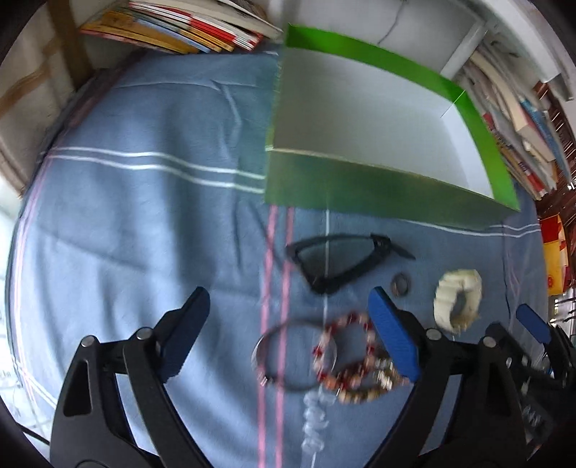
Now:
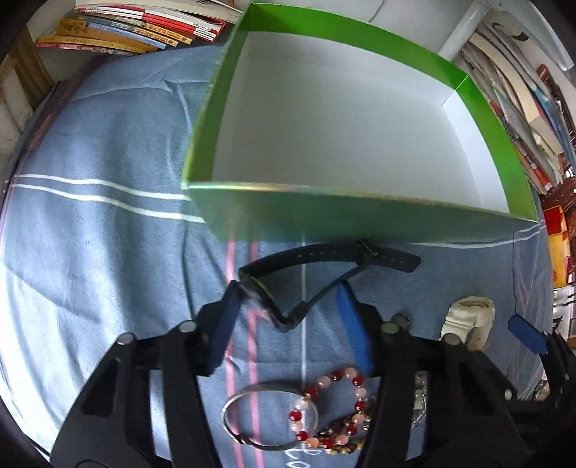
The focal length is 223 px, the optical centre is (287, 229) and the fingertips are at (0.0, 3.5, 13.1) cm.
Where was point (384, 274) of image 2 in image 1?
[388, 243]
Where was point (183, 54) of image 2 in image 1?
[225, 59]
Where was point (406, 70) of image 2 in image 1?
[413, 87]
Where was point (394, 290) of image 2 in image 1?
[396, 257]
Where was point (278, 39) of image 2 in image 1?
[308, 56]
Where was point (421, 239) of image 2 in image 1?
[419, 219]
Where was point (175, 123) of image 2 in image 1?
[225, 116]
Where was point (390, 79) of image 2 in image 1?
[398, 94]
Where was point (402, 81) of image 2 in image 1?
[409, 96]
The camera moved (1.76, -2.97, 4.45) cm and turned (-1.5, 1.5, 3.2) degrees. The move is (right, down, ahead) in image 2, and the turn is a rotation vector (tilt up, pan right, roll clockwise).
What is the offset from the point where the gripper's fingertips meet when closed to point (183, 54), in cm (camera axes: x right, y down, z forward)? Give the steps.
Same point in image 1: (225, 59)
Lens distortion: too large to triangulate
Depth by eye: about 17.5 cm
Right of the camera: about -12.1 cm
Down from the camera: about -20.1 cm
Offset = (right, down, depth) - fingertips = (-12.1, -20.1, 17.5) - (0.0, 3.5, 13.1) = (-12.1, -23.6, 4.4) cm
Between the fingers? no
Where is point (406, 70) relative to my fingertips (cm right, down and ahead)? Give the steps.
Same point in image 1: (413, 87)
Lens distortion: too large to triangulate
Depth by eye: about 18.3 cm
Right of the camera: about 14.0 cm
Down from the camera: about -18.7 cm
Offset = (right, down, depth) - fingertips = (14.0, -18.7, 18.3) - (0.0, 3.5, 13.1) = (14.0, -22.2, 5.2) cm
Between the fingers? no
